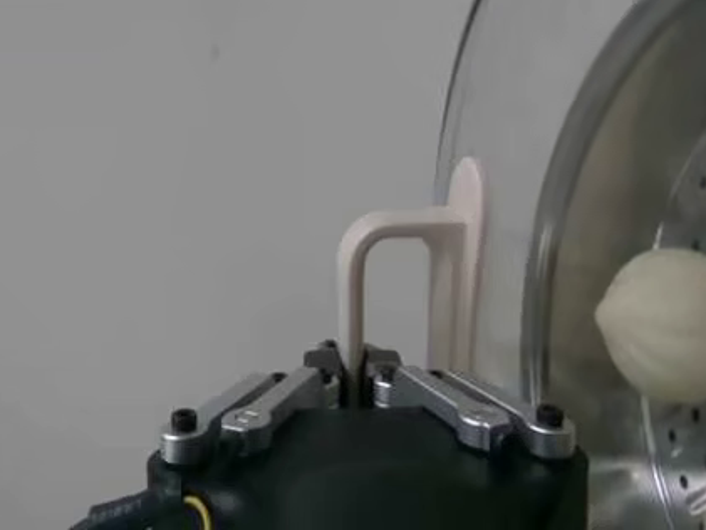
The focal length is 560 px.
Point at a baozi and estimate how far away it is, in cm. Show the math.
Position in the image: (671, 324)
Edge pixels: (644, 252), (704, 399)
Size in pixels = √((704 - 644)² + (399 - 252)²) = 159 px
Real size ≈ 7.7 cm
Depth = focal length · real size / size in pixels = 560 · 7.7 / 159 = 27.1 cm
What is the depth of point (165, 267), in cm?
53.8
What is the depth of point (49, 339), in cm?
55.0
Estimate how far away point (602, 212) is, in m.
0.320
